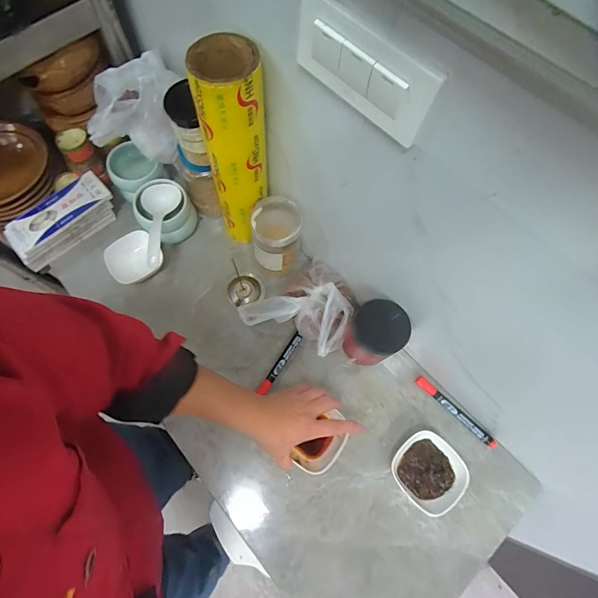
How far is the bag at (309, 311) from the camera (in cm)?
63.6
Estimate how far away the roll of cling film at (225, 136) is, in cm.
56.0
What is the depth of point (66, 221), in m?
0.676
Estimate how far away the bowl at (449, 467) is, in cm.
55.4
